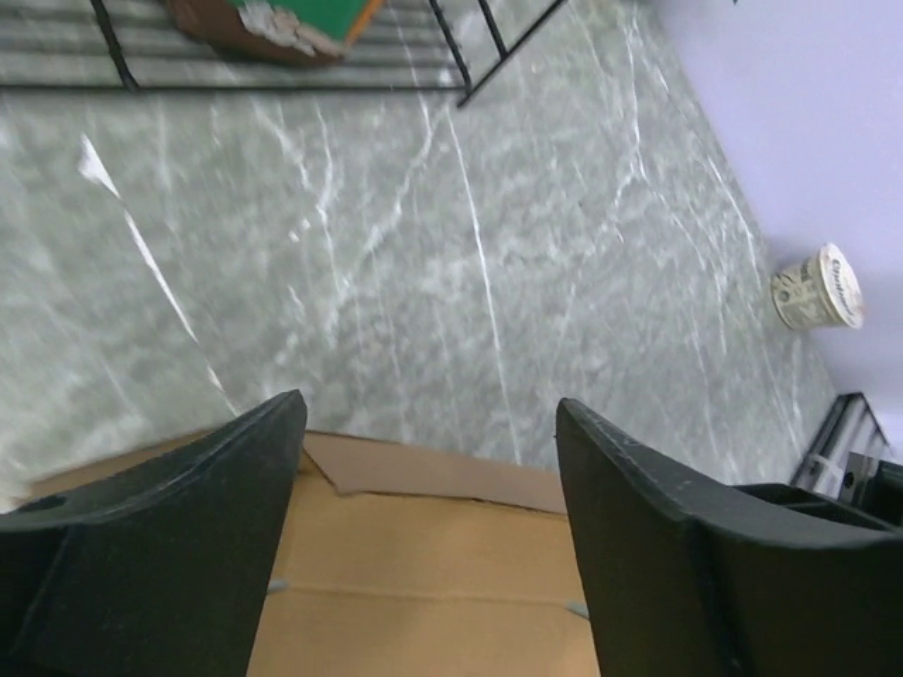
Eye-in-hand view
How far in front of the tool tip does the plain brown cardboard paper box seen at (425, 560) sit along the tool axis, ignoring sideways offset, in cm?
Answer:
1.2
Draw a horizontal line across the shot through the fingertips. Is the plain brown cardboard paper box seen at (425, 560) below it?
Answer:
yes
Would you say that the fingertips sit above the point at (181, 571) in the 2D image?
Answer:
yes
